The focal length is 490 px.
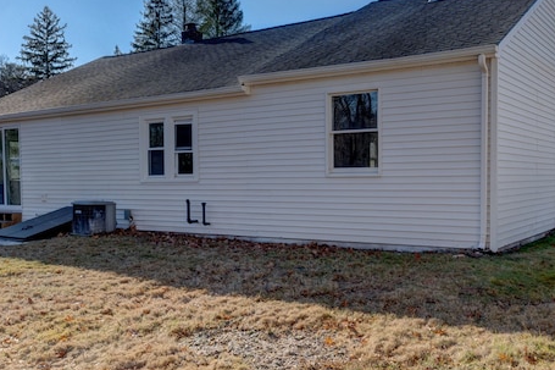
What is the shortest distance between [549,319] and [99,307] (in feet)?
14.7

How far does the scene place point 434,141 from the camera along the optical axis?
733 cm

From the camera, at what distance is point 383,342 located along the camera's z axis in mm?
4091

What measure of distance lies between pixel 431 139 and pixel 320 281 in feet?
9.55

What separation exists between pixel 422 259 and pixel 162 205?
5584 mm

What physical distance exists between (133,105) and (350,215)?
534 cm

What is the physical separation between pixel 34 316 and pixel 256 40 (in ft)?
30.3

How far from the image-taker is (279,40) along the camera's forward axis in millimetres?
11771

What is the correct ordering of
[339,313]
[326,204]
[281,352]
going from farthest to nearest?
[326,204]
[339,313]
[281,352]

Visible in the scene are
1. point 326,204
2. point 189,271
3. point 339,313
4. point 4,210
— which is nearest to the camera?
point 339,313

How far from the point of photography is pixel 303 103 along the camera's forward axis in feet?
27.7

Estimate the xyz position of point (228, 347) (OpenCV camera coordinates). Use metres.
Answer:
(-0.41, 1.37, 4.22)

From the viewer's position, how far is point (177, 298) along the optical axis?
18.4 feet

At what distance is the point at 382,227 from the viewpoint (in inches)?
310

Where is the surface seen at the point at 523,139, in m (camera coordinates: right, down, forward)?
(4.18, -0.77, 8.23)

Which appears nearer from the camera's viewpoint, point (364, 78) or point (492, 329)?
point (492, 329)

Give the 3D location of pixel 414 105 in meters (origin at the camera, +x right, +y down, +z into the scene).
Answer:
(2.10, -1.22, 7.44)

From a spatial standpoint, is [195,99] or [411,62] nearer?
[411,62]

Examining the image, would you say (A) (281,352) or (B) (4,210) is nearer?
(A) (281,352)

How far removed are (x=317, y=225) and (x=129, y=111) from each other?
5.02 metres

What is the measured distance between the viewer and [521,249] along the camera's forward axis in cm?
771

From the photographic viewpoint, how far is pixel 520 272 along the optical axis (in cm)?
611

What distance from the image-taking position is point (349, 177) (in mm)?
8105
